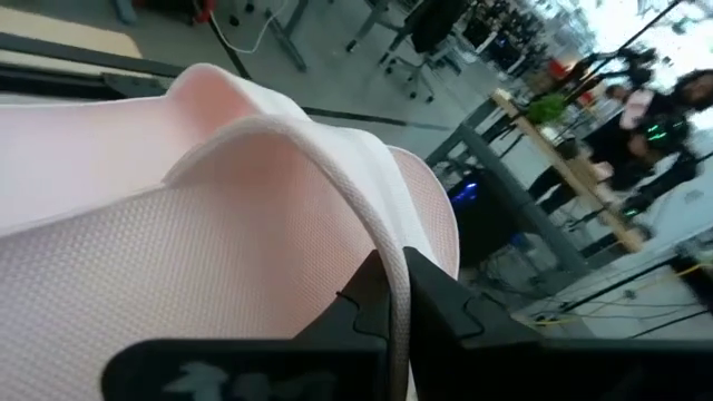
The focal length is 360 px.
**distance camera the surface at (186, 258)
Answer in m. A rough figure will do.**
0.12 m

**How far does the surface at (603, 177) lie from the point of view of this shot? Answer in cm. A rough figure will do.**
229 cm

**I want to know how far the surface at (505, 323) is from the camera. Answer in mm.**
62 mm

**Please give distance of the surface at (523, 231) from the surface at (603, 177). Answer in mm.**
733 mm

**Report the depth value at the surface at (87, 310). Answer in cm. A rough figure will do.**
11 cm

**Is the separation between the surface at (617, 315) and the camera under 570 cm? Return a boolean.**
True

